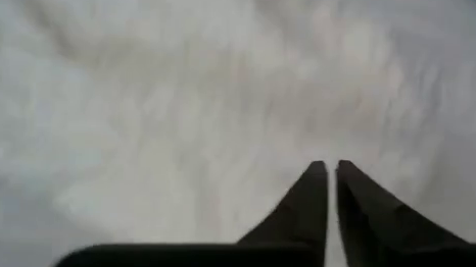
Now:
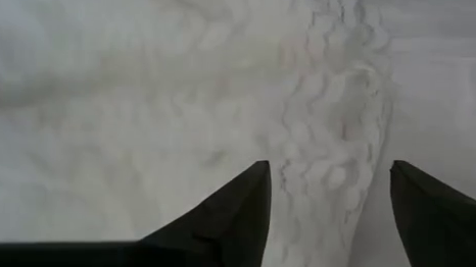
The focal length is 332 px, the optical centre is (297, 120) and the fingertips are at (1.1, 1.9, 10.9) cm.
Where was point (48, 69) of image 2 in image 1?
[131, 38]
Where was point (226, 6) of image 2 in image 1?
[321, 42]
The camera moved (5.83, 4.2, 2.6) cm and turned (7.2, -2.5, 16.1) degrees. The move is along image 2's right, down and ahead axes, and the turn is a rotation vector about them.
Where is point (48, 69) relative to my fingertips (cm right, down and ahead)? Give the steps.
Match in image 1: (131, 38)
Lens distortion: small
Without the rotation = (131, 38) rotated by (-7.2, 2.5, -16.1) degrees = (141, 127)
Disparity in x = 141 - 48 = 93 px
Pixels from centre = 141 - 297 = -156 px
Depth = (focal length · move right - pixels from centre · move ahead) / disparity = (332 · 5.83 - (-156) · 2.6) / 93 = (1935.56 - (-405.6)) / 93 = 2341.16 / 93 = 25.2 cm
Right of the camera ≈ -19.2 cm
Down from the camera ≈ -3.9 cm
From the fingertips = (right, down, depth) - fingertips = (-19.2, -3.9, 25.2) - (1.1, 1.9, 10.9) = (-20.3, -5.8, 14.3) cm
Between the fingers? no
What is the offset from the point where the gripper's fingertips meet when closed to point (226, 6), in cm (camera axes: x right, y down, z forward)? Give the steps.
Match in image 1: (321, 42)
Lens distortion: small
Without the rotation = (321, 42) rotated by (-7.2, 2.5, -16.1) degrees = (318, 79)
Disparity in x = 318 - 226 = 92 px
Pixels from centre = 318 - 297 = 21 px
Depth = (focal length · move right - pixels from centre · move ahead) / disparity = (332 · 5.83 - 21 · 2.6) / 92 = (1935.56 - 54.6) / 92 = 1880.96 / 92 = 20.4 cm
Right of the camera = (x - centre x) · depth / focal length = (226 - 297) · 20.4 / 332 = -4.4 cm
Down from the camera = (y - centre y) · depth / focal length = (6 - 120) · 20.4 / 332 = -7.0 cm
From the fingertips = (right, down, depth) - fingertips = (-4.4, -7.0, 20.4) - (1.1, 1.9, 10.9) = (-5.5, -8.9, 9.5) cm
Between the fingers? no
